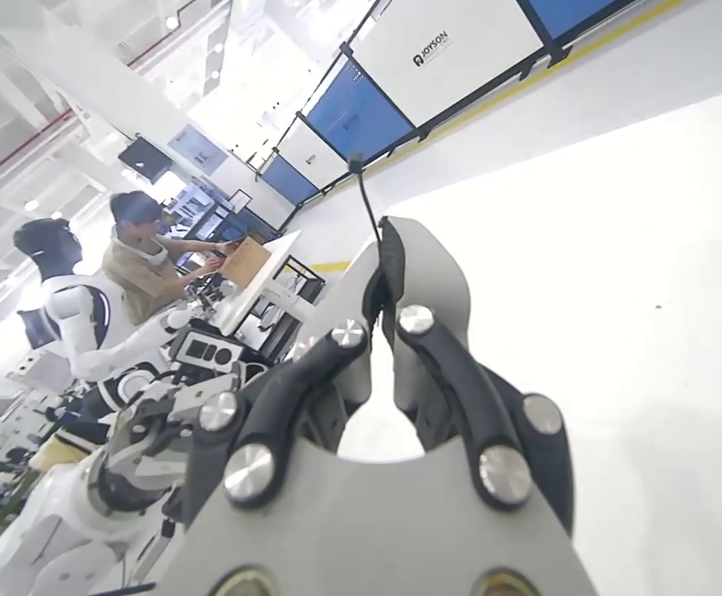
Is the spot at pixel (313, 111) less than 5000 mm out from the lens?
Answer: Yes.
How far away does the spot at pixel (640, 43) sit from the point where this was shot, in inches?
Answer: Approx. 51.5 in.
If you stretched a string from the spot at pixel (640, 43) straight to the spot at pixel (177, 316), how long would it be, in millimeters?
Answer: Approx. 2436 mm.
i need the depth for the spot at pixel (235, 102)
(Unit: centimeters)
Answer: Approx. 521.9 cm.
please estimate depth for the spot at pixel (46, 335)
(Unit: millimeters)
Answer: Approx. 1523 mm.
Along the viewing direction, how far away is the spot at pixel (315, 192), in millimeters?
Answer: Approx. 4815 mm.
